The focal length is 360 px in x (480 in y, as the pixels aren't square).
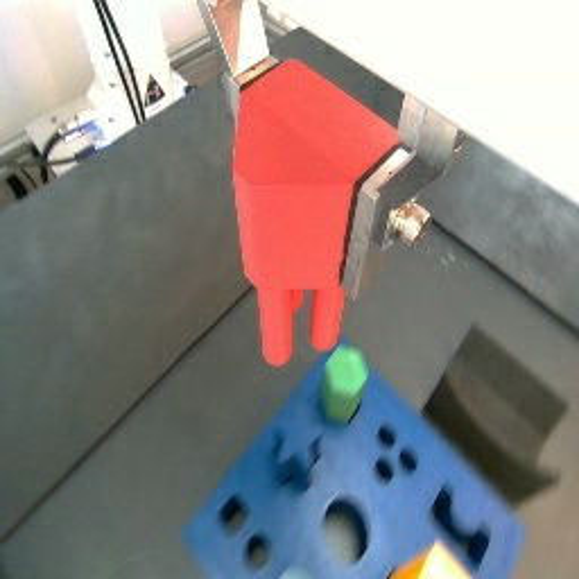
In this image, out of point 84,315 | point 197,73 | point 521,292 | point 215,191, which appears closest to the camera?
point 84,315

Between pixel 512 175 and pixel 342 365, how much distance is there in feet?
1.200

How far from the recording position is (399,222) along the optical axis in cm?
11.1

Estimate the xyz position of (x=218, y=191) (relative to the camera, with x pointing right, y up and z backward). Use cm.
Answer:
(-8.6, 10.1, -47.2)

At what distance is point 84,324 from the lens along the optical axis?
1.281ft

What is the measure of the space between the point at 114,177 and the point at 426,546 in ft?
1.415

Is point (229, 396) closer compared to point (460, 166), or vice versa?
point (229, 396)

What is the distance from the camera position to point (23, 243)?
35.7 centimetres

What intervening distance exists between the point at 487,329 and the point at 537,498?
0.165 meters

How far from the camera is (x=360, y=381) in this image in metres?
0.339

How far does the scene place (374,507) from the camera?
0.334 meters

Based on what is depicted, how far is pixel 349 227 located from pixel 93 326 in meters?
0.365

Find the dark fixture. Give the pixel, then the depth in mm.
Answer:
[503, 408], 426 mm

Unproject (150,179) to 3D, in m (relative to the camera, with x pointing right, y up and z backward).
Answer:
(-0.159, 0.102, -0.425)

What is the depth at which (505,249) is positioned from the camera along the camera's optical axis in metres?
0.516

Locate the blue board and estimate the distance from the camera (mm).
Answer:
[363,487], 342 mm

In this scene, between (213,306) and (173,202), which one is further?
(213,306)

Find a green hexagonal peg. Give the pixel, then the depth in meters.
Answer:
[342,385], 0.336 meters

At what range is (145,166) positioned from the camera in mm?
422

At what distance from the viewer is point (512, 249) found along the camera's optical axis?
0.512m
